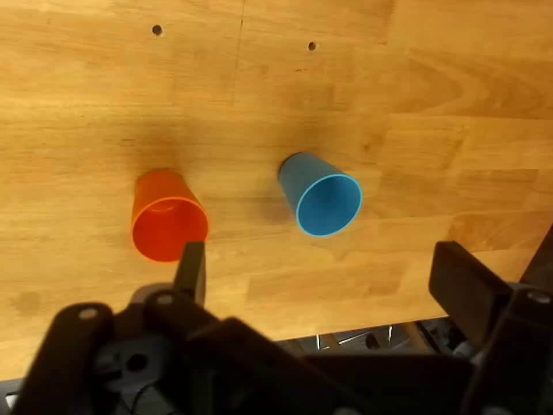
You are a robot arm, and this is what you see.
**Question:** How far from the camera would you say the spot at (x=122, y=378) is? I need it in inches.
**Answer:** About 4.2 inches from the camera.

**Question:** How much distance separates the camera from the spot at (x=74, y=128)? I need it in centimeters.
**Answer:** 40.5 centimeters.

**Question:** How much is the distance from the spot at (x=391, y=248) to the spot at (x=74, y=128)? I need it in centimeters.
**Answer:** approx 46.3 centimeters

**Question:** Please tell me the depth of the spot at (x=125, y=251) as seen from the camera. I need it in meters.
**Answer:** 0.495 meters from the camera.

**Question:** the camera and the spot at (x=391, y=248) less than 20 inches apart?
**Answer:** No

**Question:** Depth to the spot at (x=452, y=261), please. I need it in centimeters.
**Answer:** 15.2 centimeters from the camera.

